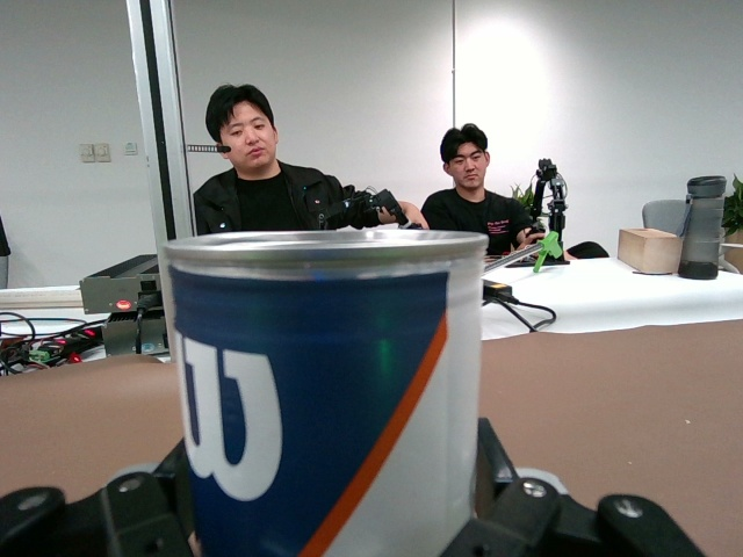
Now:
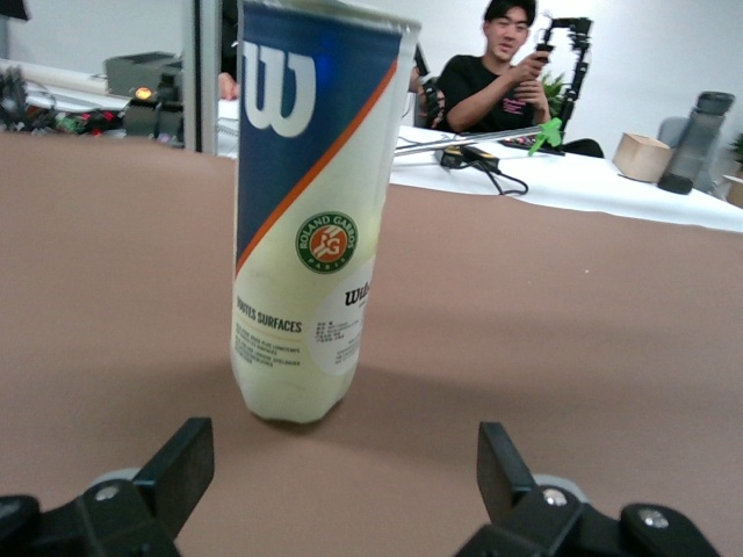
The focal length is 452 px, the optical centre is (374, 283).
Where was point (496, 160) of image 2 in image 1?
[508, 289]
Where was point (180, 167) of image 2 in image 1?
[164, 387]
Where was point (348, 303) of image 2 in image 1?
out of view
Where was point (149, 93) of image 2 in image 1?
[128, 305]
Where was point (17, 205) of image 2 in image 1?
out of view
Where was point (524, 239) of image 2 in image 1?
[587, 390]
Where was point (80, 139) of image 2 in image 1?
[52, 373]
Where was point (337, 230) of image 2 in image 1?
out of view
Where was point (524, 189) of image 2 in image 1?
[551, 316]
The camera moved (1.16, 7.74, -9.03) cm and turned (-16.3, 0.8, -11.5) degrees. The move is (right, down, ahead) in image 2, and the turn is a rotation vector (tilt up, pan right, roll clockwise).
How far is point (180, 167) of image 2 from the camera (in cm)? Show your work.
In image 1: (164, 387)
Lens distortion: small
With the camera's turn undone = (164, 387) rotated by (16.3, -0.8, 11.5) degrees = (155, 214)
Disparity in y = 214 - 167 = 47 px
Pixels from centre = 214 - 283 = -69 px
Depth = (focal length * move down - pixels from centre * move ahead) / disparity = (452 * 7.74 - (-69) * (-9.03)) / 47 = (3498.48 - 623.07) / 47 = 2875.41 / 47 = 61.2 cm
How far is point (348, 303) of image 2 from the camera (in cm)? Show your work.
In image 1: out of view, so can't triangulate
Estimated depth: about 22.3 cm
